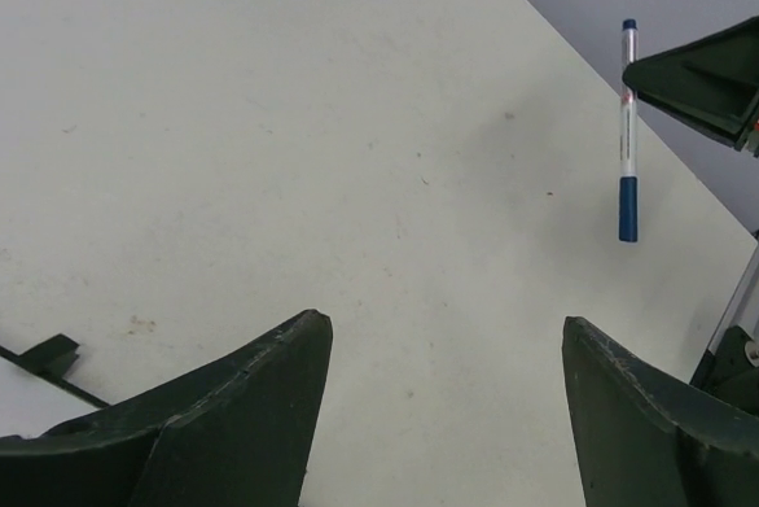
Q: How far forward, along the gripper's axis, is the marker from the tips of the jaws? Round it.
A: ~18 centimetres.
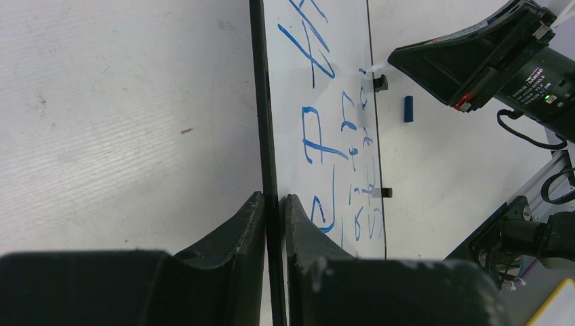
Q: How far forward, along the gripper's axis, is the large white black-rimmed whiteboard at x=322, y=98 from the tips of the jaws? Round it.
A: ~9 centimetres.
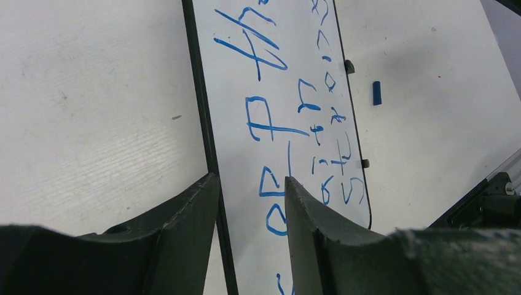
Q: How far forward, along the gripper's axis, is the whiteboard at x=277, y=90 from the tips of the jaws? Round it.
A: ~11 centimetres.
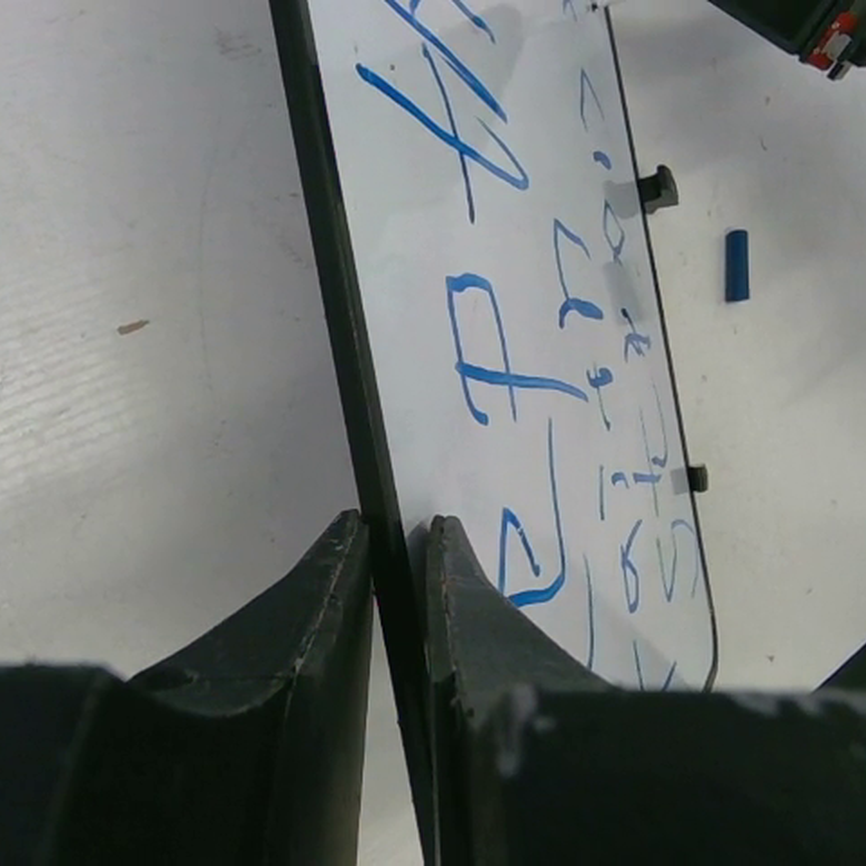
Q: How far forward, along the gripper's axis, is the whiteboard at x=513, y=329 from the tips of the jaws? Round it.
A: ~7 centimetres.
